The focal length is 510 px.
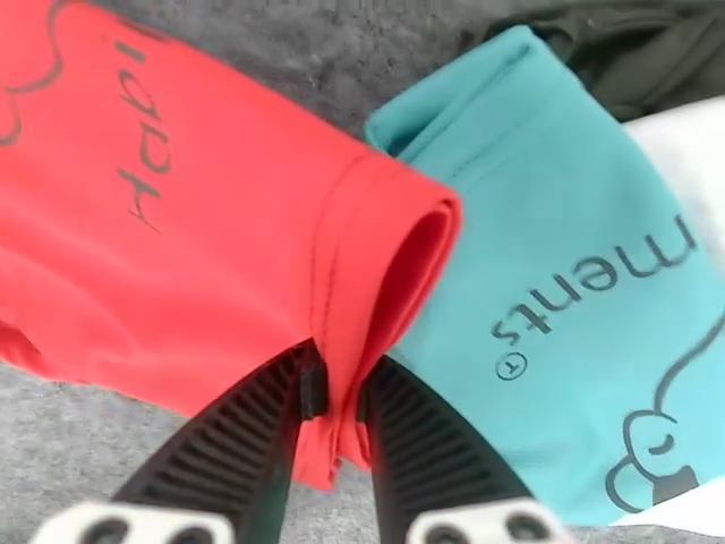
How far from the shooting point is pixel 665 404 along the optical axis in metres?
0.169

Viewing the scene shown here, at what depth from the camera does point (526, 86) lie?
0.452 ft

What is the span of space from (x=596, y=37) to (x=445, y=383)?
0.422 ft

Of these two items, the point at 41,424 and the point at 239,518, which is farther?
the point at 41,424

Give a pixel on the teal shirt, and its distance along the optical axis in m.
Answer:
[566, 261], 0.157 m

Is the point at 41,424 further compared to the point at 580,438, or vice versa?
the point at 41,424

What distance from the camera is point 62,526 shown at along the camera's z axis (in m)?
0.069

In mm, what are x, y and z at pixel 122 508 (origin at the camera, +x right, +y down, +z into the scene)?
(-33, 34, 74)

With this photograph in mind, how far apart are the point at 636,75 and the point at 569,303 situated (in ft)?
0.273

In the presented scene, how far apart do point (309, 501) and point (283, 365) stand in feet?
0.557

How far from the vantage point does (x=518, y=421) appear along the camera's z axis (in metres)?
0.187

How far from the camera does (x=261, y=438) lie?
0.096 meters

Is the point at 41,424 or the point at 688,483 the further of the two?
the point at 41,424

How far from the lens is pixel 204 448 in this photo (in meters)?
0.091

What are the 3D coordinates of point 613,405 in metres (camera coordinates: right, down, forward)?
(0.088, 0.047, 0.177)

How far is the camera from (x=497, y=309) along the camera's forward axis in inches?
6.63

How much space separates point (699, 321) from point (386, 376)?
99mm

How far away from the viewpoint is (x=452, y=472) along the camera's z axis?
89 millimetres
